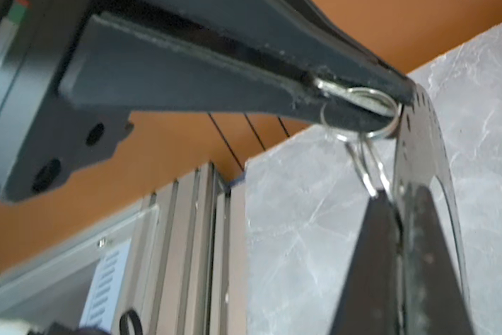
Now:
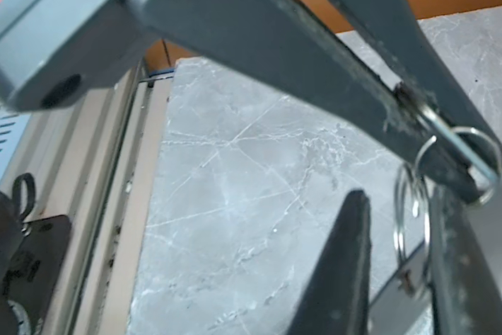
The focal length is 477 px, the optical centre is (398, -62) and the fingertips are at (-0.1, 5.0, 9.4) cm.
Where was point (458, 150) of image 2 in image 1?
[352, 102]
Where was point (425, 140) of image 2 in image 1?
[323, 103]
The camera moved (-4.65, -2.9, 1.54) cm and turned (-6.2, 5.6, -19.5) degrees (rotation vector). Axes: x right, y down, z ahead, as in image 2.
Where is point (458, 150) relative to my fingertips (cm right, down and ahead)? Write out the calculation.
Match in image 1: (352, 102)
Lens distortion: small
Without the rotation = (352, 102) rotated by (6.2, -5.6, 19.5) degrees = (264, 18)
Shift in x = 264 - 458 = -194 px
Pixels from centre = 264 - 398 = -134 px
Depth = (focal length * move right - pixels from centre * move ahead) / shift = (477 * (-4.65) - (-134) * 1.54) / (-194) = (-2218.05 - (-206.36)) / (-194) = -2011.69 / (-194) = 10.4 cm
Right of the camera ~ 1.3 cm
Down from the camera ~ 4.3 cm
Offset = (right, down, depth) - fingertips = (1.3, 4.3, 10.4) - (-0.1, 5.0, 9.4) = (1.4, -0.7, 1.0) cm
If I closed now, would that point be between the fingertips? maybe
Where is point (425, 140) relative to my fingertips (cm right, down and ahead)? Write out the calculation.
Match in image 1: (323, 103)
Lens distortion: small
Without the rotation = (323, 103) rotated by (6.2, -5.6, 19.5) degrees = (235, 10)
Shift in x = 235 - 425 = -190 px
Pixels from centre = 235 - 398 = -163 px
Depth = (focal length * move right - pixels from centre * move ahead) / shift = (477 * (-4.65) - (-163) * 1.54) / (-190) = (-2218.05 - (-251.02)) / (-190) = -1967.03 / (-190) = 10.4 cm
Right of the camera ~ 0.6 cm
Down from the camera ~ 4.1 cm
Offset = (right, down, depth) - fingertips = (0.6, 4.1, 10.4) - (-0.1, 5.0, 9.4) = (0.7, -0.9, 1.0) cm
If I closed now, would that point be between the fingertips? maybe
